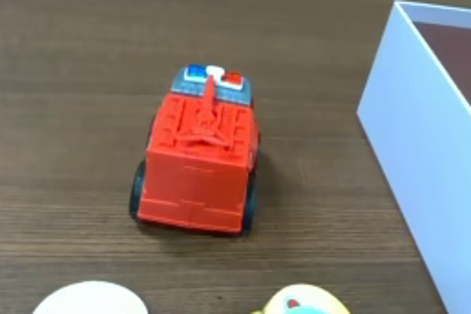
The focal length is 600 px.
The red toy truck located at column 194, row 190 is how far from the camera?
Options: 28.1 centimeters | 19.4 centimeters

28.1 centimeters

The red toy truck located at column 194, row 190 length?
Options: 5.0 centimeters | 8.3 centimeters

8.3 centimeters

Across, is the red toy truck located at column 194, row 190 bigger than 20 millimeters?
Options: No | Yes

Yes

